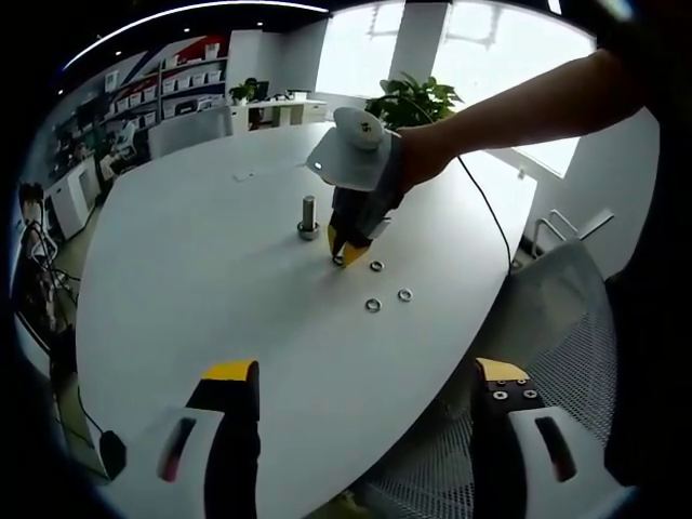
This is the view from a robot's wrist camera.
Measure the straight-line distance from point (239, 165) to the bolt @ (308, 216).

404mm

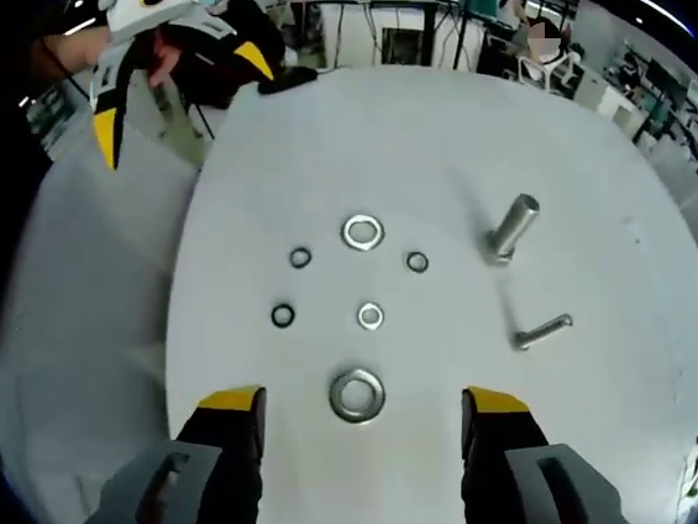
Measure the straight-line distance from the large bolt @ (512, 229) to point (267, 118).

336mm

